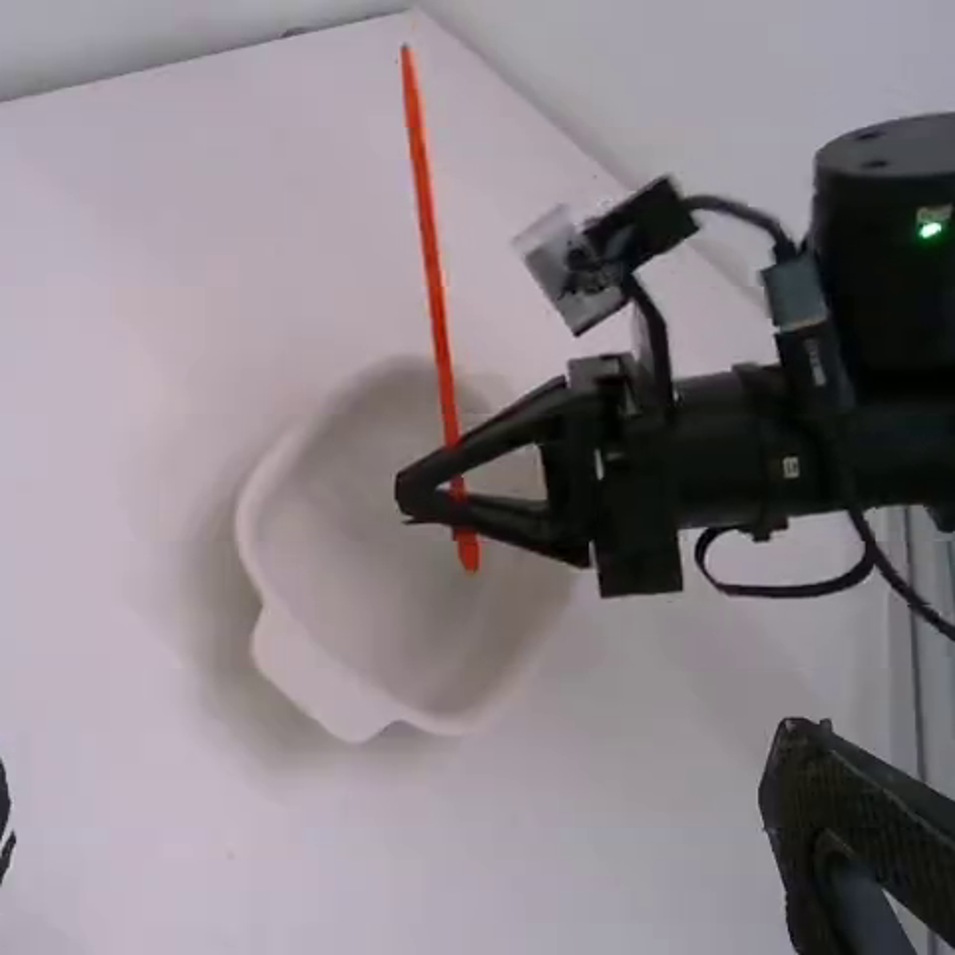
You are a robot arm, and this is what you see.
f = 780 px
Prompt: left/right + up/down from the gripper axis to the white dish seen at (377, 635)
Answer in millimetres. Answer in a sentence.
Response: The alignment correction needed for the white dish seen at (377, 635) in gripper coordinates is 3 millimetres to the left and 142 millimetres down.

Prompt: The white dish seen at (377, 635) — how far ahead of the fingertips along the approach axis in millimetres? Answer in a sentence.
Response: The white dish lies ahead of the gripper tips, along the gripper axis, by 214 millimetres.

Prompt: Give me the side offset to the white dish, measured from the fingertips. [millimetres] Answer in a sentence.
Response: The TCP must translate sideways to align with the white dish, by 3 millimetres to the left.

